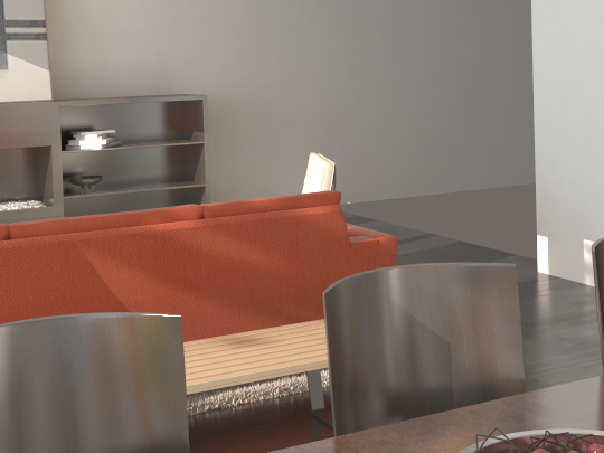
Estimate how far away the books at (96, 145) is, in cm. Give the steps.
Opposite edges: (65, 145), (121, 144)
Physical span ≈ 45.7 cm
Span in the image = √((121 − 65)² + (145 − 144)²) = 56 px
Focal length ≈ 990 px
Depth = focal length × physical span / span in the image = 990 × 45.7 / 56 = 807.9 cm
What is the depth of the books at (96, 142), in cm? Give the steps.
Opposite edges: (66, 145), (121, 142)
Physical span ≈ 44.8 cm
Span in the image = √((121 − 66)² + (145 − 142)²) = 55 px
Depth = focal length × physical span / span in the image = 990 × 44.8 / 55 = 806.4 cm
